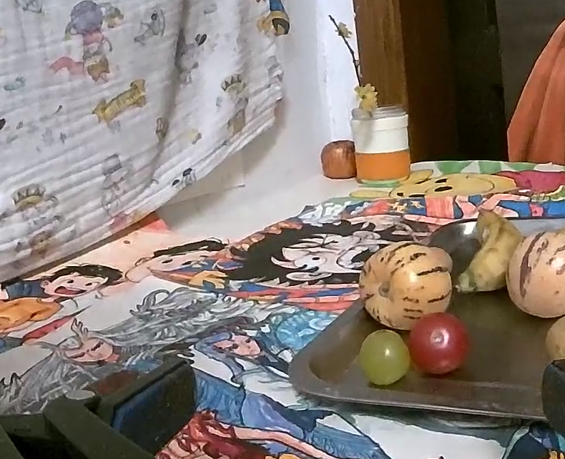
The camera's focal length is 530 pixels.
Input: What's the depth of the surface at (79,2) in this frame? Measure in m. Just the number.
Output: 0.478
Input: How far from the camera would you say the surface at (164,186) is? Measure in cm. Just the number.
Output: 59.9
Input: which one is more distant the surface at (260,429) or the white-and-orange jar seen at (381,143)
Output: white-and-orange jar seen at (381,143)
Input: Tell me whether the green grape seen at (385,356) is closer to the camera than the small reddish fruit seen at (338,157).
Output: Yes
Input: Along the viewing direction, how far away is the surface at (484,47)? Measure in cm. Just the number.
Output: 89.4
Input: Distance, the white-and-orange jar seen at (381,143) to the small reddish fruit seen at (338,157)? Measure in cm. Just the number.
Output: 9.3
